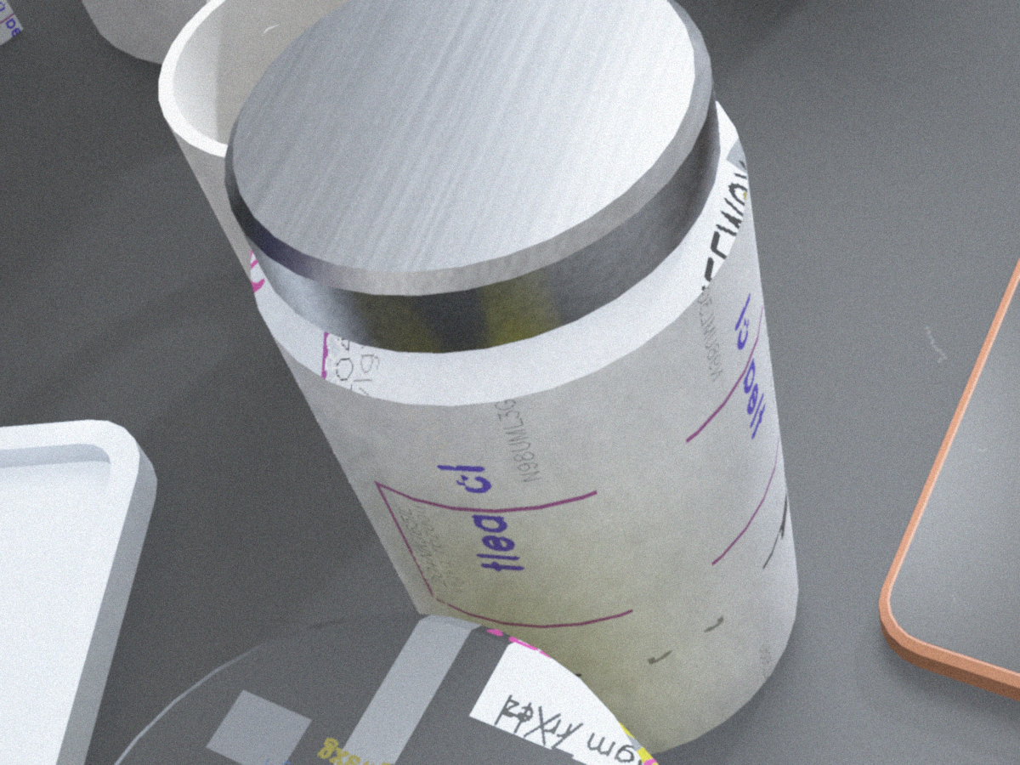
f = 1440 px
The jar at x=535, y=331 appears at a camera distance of seven inches.
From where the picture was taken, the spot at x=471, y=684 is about seven inches away.
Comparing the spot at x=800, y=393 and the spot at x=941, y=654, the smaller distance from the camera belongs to the spot at x=941, y=654.
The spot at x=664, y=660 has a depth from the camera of nine inches.
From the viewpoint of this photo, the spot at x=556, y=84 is seven inches away.
